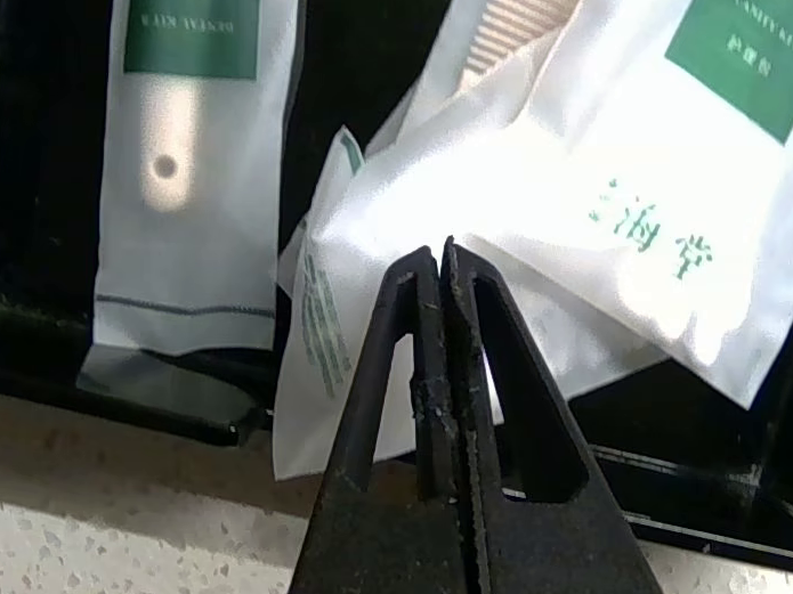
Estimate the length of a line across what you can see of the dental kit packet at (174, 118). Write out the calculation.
True size ≈ 3.6 cm
Edge pixels: (107, 115), (282, 125)
Size in the image = sqrt((282 - 107)^2 + (125 - 115)^2) = 175 px
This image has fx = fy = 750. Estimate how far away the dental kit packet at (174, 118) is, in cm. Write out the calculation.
Depth = focal length * true size / size in the image = 750 * 3.6 / 175 = 15.4 cm
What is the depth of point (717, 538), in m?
0.14
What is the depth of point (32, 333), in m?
0.17
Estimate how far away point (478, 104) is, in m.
0.14
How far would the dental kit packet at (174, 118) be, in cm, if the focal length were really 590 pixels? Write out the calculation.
Depth = focal length * true size / size in the image = 590 * 3.6 / 175 = 12.1 cm
